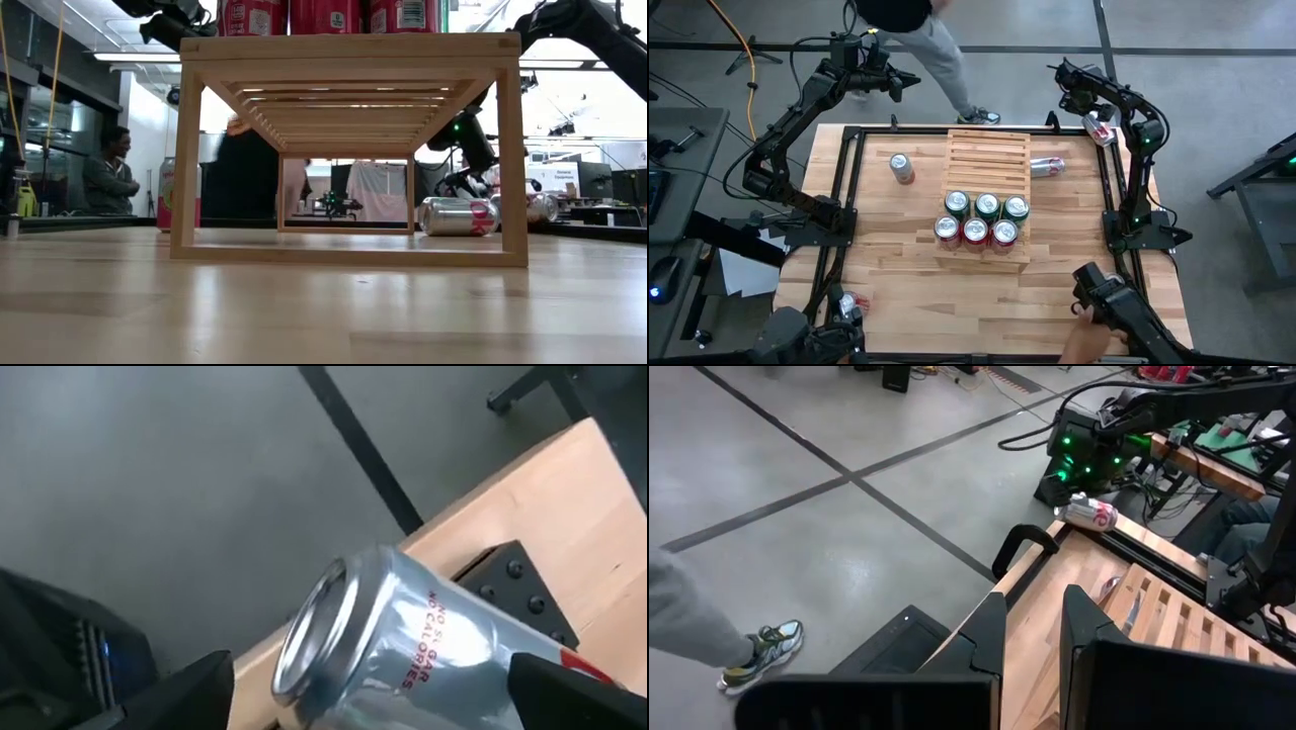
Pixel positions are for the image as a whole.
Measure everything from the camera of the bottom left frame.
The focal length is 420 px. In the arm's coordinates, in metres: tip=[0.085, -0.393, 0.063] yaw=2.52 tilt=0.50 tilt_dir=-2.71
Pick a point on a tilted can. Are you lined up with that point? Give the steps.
Tilted can: pixel (418, 681)
Going straight down, the gripper lands at: (382, 666)
Error right in the picture ≈ 0.007 m
Error up in the picture ≈ -0.003 m
Picture right, in the arm's axes = (cos(yaw), sin(yaw)) = (cos(2.52), sin(2.52)) = (-0.813, 0.582)
Picture up, in the arm's axes = (-sin(yaw), cos(yaw)) = (-0.582, -0.813)
Move = error right × picture right + error up × picture up = 0.007 × (-0.813, 0.582) + (-0.003) × (-0.582, -0.813) = (-0.004, 0.007) m
Target = tip + move = (0.085, -0.393) + (-0.004, 0.007) = (0.081, -0.386) m
Distance to move = √((-0.004)² + 0.007²) = 0.008 m
Lined up (within 0.02 m)? 0.008 < 0.02, so yes
